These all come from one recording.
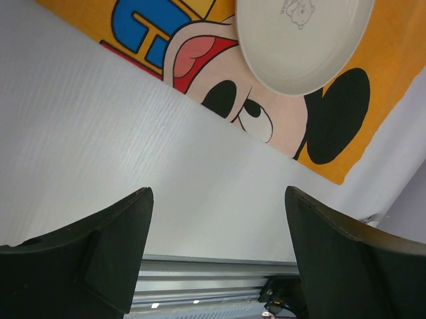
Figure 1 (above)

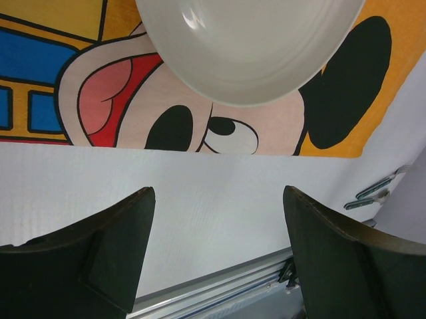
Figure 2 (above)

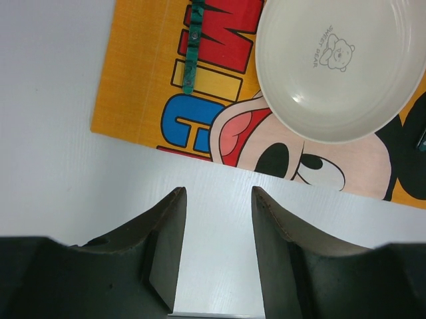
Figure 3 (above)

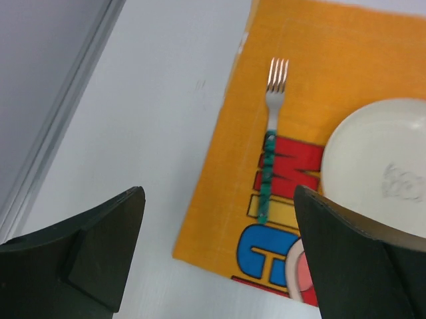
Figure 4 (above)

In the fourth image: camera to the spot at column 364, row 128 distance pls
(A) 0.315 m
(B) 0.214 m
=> A
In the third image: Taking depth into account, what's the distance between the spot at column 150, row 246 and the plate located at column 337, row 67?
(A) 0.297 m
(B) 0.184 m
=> A
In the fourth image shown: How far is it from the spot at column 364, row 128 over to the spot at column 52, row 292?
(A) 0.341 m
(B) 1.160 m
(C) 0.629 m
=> A
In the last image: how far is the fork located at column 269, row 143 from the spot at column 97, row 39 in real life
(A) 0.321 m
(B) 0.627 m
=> A
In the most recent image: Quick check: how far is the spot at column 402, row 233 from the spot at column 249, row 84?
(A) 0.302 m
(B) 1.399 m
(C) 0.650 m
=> A
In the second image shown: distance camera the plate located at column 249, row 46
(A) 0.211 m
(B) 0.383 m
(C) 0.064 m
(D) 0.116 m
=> A
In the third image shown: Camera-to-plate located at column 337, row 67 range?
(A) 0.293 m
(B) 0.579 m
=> A
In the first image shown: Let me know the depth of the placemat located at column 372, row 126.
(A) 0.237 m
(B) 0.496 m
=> B
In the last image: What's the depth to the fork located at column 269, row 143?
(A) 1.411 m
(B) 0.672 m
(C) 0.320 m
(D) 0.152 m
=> C
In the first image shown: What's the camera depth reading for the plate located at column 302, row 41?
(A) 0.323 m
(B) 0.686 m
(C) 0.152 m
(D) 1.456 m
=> A
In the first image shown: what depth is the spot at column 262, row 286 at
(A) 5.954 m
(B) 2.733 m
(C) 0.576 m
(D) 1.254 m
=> C
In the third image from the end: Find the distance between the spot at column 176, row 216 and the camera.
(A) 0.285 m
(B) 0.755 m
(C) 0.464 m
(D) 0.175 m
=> A
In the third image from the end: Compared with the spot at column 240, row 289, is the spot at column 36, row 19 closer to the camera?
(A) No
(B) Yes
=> B
